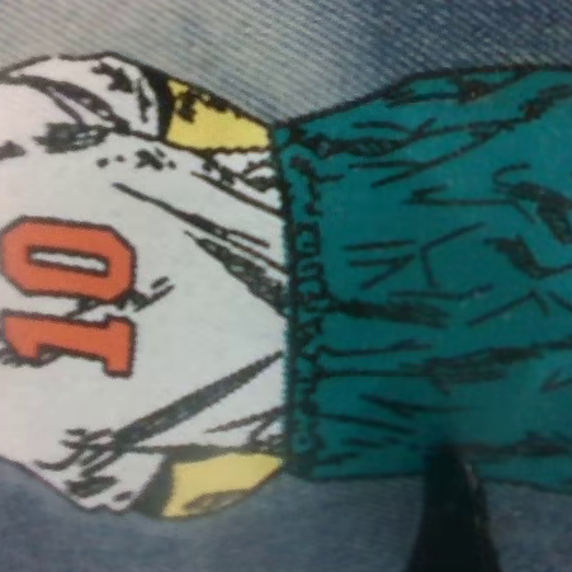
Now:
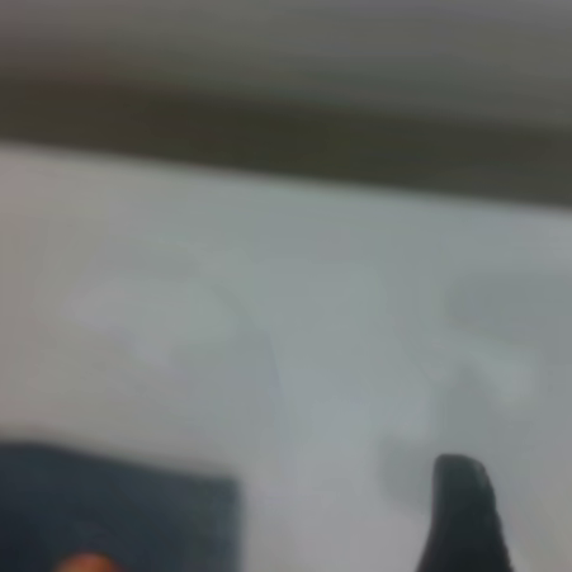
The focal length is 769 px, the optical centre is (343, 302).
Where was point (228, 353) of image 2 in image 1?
out of view
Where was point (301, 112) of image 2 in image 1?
out of view
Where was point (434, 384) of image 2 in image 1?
out of view
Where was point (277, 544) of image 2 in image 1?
out of view
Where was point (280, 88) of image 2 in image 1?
out of view
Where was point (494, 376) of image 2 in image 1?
out of view
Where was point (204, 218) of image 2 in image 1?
out of view
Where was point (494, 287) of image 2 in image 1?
out of view
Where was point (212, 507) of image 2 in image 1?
out of view
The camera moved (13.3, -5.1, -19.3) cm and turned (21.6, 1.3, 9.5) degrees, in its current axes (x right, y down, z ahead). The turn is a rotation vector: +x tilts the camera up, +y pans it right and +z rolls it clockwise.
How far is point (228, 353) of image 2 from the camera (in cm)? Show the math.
In image 1: out of view, so can't triangulate
Depth ≈ 35.3 cm
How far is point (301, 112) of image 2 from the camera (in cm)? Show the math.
In image 1: out of view, so can't triangulate
Depth ≈ 38.5 cm
